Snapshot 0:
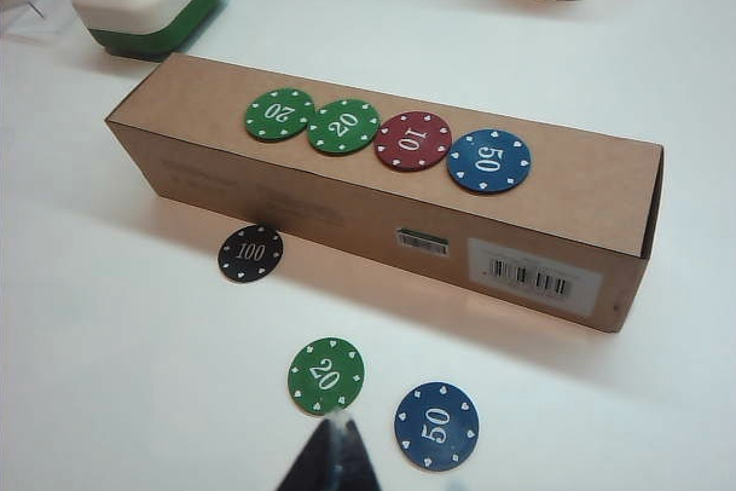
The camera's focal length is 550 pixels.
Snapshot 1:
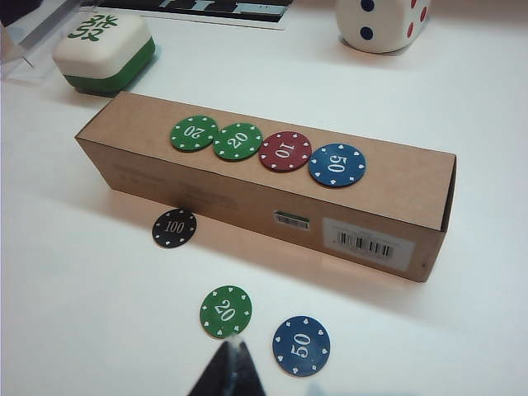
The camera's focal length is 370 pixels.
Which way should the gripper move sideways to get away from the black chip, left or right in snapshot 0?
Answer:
right
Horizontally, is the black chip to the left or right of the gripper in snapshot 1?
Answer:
left
